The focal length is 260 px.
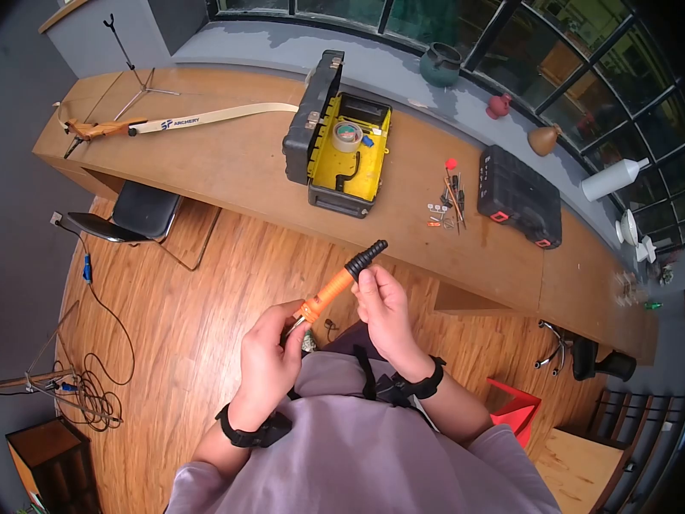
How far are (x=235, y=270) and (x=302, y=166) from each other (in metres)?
1.099

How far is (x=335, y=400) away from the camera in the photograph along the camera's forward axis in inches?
13.90

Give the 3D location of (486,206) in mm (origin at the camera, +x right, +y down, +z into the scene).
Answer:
(494, -174, 791)

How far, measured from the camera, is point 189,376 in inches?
49.67

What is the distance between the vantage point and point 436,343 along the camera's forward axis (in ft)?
5.188

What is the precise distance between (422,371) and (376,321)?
0.335ft

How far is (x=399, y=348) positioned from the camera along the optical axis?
32.3 centimetres

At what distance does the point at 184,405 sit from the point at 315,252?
126.5 cm

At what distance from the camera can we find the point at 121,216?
3.110 ft

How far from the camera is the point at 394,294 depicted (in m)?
0.336

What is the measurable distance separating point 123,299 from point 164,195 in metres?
0.849

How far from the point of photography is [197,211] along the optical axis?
144.7cm

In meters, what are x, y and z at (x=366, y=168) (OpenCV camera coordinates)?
(0.079, -0.277, 0.790)

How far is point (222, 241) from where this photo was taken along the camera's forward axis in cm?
145.1

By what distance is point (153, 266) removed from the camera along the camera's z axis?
4.423ft

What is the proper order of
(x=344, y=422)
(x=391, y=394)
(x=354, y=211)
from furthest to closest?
1. (x=354, y=211)
2. (x=391, y=394)
3. (x=344, y=422)

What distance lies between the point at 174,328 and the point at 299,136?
1.404m

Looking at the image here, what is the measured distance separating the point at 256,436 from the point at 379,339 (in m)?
0.224

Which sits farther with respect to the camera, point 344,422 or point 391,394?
point 391,394

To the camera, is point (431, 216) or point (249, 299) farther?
point (249, 299)

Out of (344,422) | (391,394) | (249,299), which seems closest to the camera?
(344,422)

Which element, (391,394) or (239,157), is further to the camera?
(239,157)

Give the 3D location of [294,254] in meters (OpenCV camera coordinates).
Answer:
(-0.272, -0.014, 1.494)
